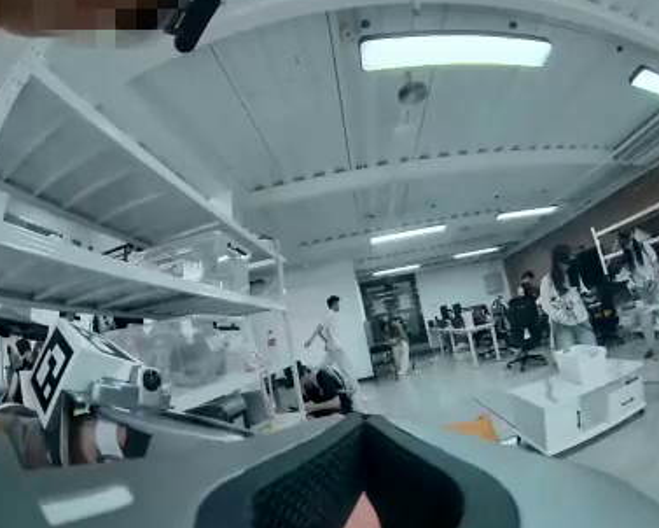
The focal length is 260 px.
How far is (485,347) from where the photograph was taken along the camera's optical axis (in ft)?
14.842

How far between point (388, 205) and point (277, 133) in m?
1.872

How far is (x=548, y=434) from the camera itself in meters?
1.071

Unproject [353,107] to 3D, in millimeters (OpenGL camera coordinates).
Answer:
(170, 1260, -1952)

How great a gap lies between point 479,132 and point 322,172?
1709 mm

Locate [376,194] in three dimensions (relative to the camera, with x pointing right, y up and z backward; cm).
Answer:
(60.7, 91.4, -336.3)

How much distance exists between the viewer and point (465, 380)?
3360 mm

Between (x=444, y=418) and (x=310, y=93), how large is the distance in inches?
126.90

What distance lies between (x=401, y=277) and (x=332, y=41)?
4312mm

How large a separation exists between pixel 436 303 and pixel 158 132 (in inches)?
194.53

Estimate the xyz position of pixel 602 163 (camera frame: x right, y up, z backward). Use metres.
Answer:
(3.725, 1.496, -2.408)

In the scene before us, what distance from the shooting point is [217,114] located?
1.821 meters

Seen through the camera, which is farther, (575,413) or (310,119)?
(310,119)

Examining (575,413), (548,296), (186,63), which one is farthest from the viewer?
(548,296)

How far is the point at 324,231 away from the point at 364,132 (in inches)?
86.45

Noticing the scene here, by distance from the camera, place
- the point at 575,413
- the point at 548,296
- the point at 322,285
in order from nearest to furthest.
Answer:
the point at 575,413
the point at 548,296
the point at 322,285

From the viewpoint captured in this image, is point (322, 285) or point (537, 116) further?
point (322, 285)

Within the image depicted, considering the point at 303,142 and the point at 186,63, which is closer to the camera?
the point at 186,63

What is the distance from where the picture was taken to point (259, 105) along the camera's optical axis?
182.4cm

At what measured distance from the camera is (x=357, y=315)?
4939 millimetres

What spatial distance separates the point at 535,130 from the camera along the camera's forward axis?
7.212 feet

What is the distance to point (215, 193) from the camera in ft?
7.888

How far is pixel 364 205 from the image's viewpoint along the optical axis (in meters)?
3.600
